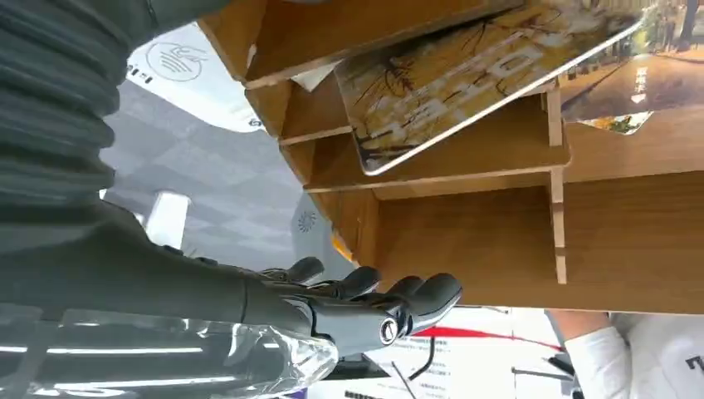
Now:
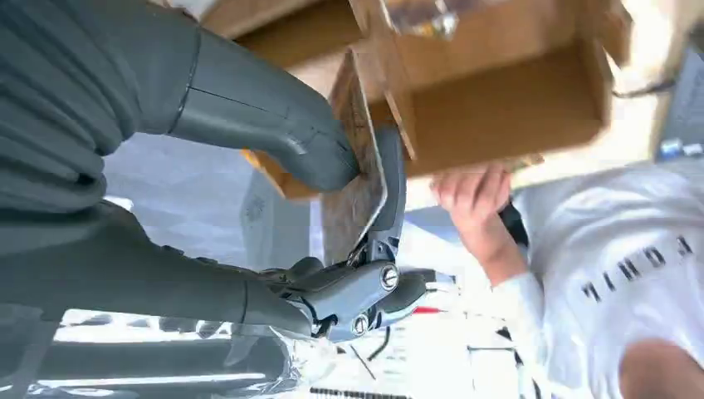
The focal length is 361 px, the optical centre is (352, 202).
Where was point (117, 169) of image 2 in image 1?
[180, 169]
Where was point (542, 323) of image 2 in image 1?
[629, 390]
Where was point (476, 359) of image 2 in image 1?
[521, 382]
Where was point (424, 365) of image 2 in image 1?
[466, 383]
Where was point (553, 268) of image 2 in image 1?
[643, 326]
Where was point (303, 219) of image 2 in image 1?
hidden
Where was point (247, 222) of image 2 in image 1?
[299, 233]
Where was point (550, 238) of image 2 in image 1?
hidden
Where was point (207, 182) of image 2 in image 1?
[262, 185]
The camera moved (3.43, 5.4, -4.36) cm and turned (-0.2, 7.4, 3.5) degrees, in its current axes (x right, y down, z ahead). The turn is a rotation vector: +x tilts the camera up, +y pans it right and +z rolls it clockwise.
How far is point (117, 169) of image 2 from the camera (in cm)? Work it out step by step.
Match in image 1: (180, 169)
Lens distortion: small
Corrected for the turn = (180, 169) rotated by (0.2, -7.4, -3.5) degrees = (117, 178)
Parallax in y = 178 - 169 = 9 px, too small to triangulate
Estimated depth ≈ 219.0 cm
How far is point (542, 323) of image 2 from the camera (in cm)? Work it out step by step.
Match in image 1: (629, 390)
Lens distortion: small
Corrected for the turn = (629, 390) rotated by (0.2, -7.4, -3.5) degrees = (570, 358)
Parallax in y = 358 - 323 = 35 px
Pixels from centre = 358 - 202 = 156 px
Depth = (focal length * move down - pixels from centre * move ahead) / parallax = (361 * 5.4 - 156 * (-4.36)) / 35 = (1949.4 - (-680.16)) / 35 = 2629.56 / 35 = 75.1 cm
